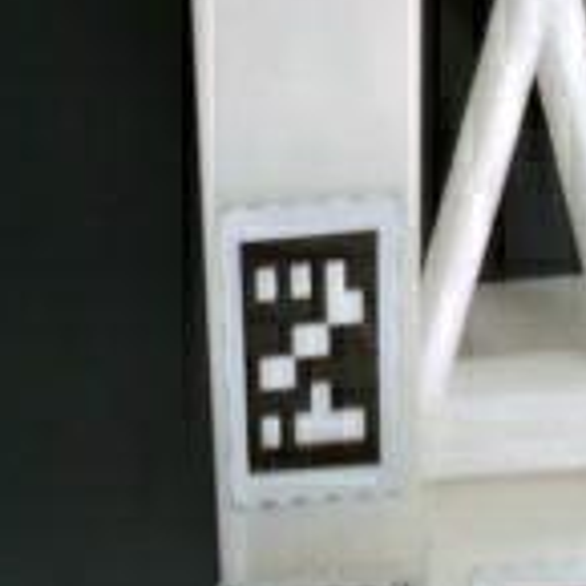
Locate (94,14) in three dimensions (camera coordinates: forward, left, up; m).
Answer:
(0.182, 0.056, 0.044)

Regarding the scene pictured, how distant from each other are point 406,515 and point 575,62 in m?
0.04

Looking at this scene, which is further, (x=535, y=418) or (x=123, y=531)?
(x=123, y=531)

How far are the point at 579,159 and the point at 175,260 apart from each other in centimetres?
12.3

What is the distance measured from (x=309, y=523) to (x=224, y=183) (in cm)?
3.0

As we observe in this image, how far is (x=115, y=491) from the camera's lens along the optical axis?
200 mm

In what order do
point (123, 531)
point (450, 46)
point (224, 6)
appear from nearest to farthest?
1. point (224, 6)
2. point (450, 46)
3. point (123, 531)

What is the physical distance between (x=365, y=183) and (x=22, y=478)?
154 millimetres

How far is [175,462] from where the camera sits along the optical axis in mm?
198

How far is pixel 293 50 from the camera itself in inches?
3.34

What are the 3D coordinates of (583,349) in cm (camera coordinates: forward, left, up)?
(10.0, -4.5, -0.5)

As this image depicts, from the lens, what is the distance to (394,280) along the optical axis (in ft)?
0.28

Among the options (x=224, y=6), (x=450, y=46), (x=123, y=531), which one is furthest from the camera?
(x=123, y=531)

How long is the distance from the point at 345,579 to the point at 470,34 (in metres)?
0.12

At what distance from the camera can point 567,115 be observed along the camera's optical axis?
0.09 meters

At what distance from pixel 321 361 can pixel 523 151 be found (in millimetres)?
108

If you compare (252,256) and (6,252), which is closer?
(252,256)

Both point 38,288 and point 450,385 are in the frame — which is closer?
point 450,385

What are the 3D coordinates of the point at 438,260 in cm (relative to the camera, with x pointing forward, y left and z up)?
(9.6, -2.2, 0.3)

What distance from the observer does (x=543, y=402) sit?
0.10 metres

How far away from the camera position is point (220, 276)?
0.289 ft

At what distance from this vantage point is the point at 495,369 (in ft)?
0.32

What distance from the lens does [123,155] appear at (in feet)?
0.61
